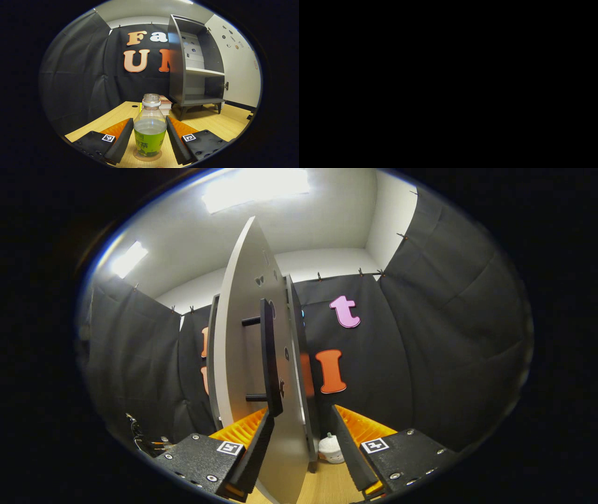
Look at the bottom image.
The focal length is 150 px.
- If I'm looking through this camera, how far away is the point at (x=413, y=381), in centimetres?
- 74.4 cm.
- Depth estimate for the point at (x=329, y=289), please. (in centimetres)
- 110.3 cm.
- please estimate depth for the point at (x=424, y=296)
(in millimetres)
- 627 mm.
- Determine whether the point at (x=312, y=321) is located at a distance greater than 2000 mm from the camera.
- No.
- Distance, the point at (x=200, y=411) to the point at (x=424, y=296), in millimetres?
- 1830 mm.
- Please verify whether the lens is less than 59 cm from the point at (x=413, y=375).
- No.
